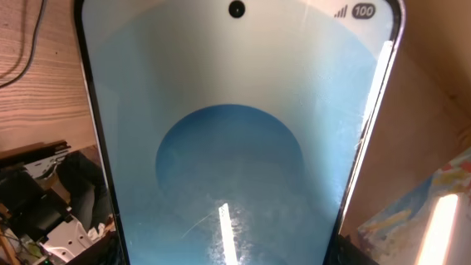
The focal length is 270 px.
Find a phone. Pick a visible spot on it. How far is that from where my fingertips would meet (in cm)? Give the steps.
Where the fingertips would meet: pixel (222, 245), depth ≈ 9.5 cm
Phone: pixel (237, 84), depth ≈ 6.5 cm
Forward = object depth - fingertip depth = 6.5 - 9.5 = -3.0 cm
Right of the fingertips ≈ 0.4 cm
Down from the fingertips ≈ -5.0 cm
Total distance = √(forward² + right² + down²) = √((-3.0)² + 0.4² + (-5.0)²) = 5.8 cm
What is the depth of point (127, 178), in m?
0.08
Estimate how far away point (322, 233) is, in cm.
8.4
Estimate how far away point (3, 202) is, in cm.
47.4
